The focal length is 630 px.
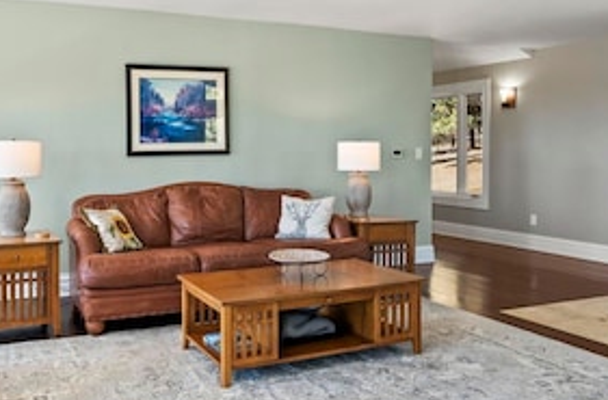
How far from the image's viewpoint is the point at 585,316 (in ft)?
15.0

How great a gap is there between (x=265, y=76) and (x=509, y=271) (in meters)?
2.94

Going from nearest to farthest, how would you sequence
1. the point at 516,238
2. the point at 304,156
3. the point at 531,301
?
the point at 531,301 → the point at 304,156 → the point at 516,238

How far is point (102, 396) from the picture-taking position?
9.79 ft

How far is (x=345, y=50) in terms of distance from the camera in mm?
6131

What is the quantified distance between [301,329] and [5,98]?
2.98 m

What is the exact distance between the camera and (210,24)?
5423mm

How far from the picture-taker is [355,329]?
3.66m

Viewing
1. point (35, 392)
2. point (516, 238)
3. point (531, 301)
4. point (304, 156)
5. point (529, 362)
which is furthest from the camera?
point (516, 238)

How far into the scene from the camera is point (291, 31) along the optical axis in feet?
19.1

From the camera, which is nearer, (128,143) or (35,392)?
(35,392)

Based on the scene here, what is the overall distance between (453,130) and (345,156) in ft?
12.0

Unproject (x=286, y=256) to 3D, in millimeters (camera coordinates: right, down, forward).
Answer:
(-113, 321, 3729)

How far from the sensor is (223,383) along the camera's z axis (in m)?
3.12

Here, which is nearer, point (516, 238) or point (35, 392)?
point (35, 392)

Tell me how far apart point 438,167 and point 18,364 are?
6631 mm

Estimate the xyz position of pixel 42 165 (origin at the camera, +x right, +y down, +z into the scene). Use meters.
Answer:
(-2.02, -0.27, 4.72)

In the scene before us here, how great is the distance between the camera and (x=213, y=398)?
117 inches

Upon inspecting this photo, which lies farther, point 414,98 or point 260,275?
point 414,98

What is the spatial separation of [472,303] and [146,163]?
2824 millimetres

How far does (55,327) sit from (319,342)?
1701 millimetres

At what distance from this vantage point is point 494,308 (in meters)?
4.75

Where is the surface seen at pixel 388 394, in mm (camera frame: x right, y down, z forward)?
(384, 906, 3078)
